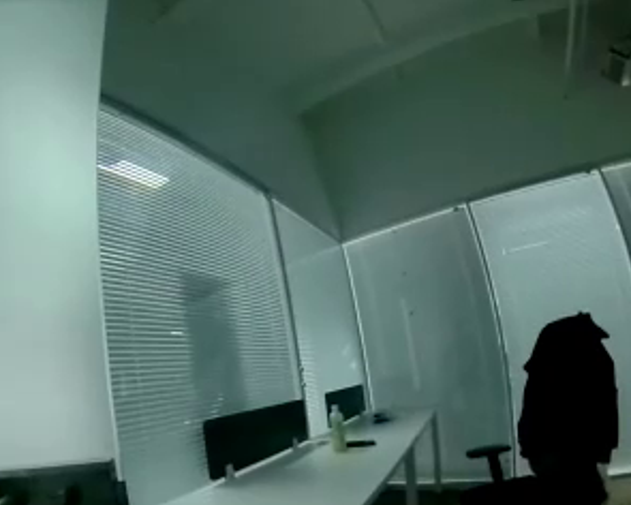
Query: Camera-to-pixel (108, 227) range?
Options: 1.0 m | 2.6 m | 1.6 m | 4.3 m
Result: 1.0 m
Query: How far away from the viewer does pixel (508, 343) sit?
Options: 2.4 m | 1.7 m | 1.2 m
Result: 2.4 m
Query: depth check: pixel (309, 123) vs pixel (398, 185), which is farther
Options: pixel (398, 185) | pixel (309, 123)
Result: pixel (309, 123)
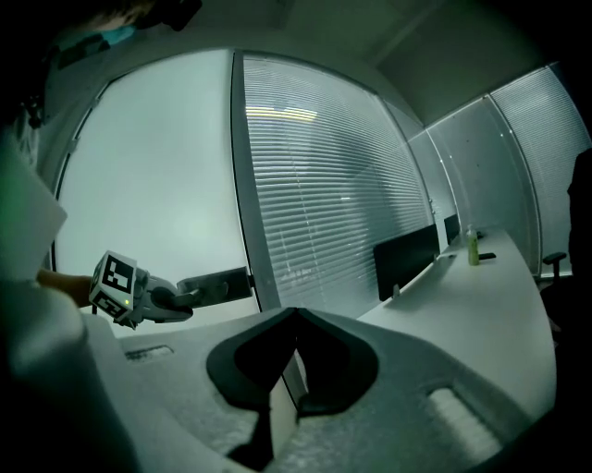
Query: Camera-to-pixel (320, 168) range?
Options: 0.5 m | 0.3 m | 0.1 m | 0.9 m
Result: 0.5 m
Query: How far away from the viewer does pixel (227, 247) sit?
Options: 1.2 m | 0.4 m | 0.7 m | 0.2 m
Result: 0.4 m
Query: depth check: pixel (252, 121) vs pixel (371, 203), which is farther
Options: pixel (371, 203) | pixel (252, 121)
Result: pixel (371, 203)
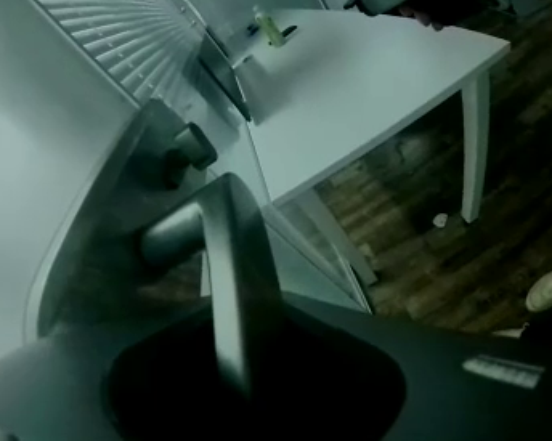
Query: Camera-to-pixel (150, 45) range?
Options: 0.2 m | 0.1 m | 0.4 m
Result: 0.4 m
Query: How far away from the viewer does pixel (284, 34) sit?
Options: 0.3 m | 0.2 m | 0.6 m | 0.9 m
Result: 0.9 m
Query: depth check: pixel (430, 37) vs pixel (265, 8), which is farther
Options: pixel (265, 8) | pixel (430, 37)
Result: pixel (265, 8)
